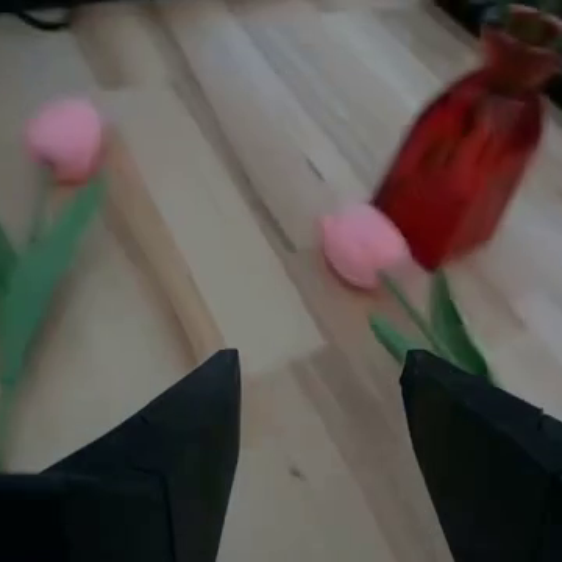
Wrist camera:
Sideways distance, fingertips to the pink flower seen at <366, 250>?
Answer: 29 millimeters right
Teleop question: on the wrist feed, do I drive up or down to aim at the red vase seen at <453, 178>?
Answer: Up
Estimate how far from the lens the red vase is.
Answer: 224 millimeters
